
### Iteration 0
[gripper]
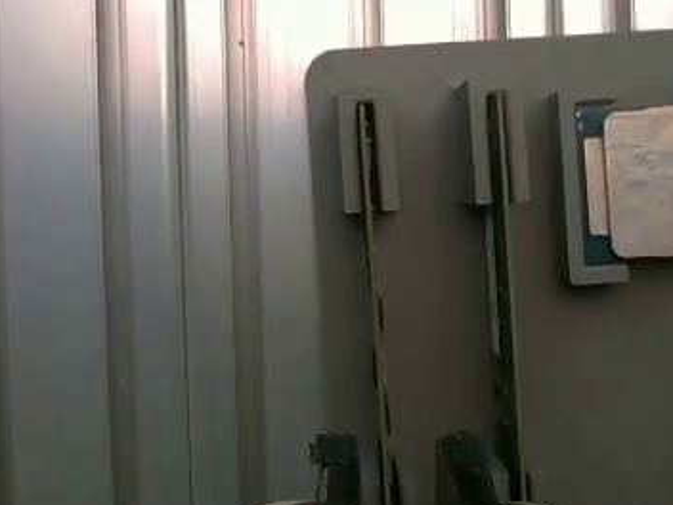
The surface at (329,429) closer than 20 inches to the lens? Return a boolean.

True

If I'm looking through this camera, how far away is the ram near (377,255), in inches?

It's roughly 9.0 inches from the lens.

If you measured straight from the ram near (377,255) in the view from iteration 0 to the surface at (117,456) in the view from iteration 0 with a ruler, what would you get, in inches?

I get 4.1 inches.

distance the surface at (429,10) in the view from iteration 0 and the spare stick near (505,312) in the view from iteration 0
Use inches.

That's roughly 3.8 inches.


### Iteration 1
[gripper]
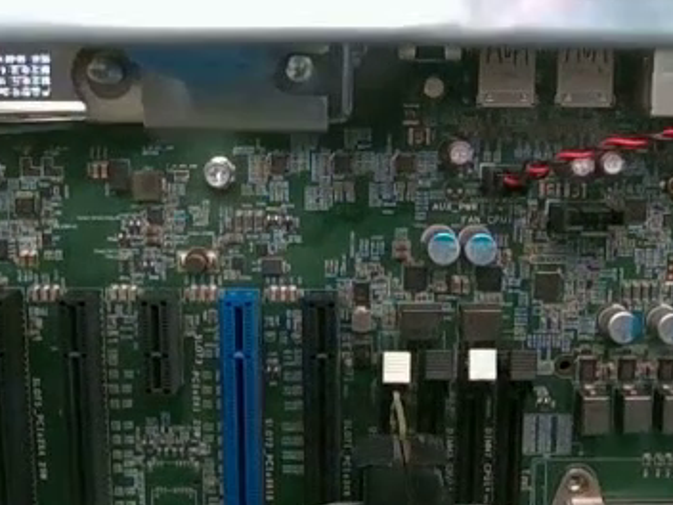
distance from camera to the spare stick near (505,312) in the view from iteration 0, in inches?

The spare stick near (505,312) in the view from iteration 0 sits about 8.3 inches away.

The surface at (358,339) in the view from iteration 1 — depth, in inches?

The surface at (358,339) in the view from iteration 1 sits about 7.7 inches away.

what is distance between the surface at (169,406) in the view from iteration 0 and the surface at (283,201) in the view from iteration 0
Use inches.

Roughly 2.9 inches in a straight line.

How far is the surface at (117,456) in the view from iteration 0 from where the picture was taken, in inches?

The depth is 9.5 inches.

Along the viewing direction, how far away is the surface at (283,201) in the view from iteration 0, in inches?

Looks like 9.2 inches.

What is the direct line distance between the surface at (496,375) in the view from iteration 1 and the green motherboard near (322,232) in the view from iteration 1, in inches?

Estimated: 2.2 inches.

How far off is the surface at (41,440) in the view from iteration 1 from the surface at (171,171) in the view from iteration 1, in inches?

~3.2 inches

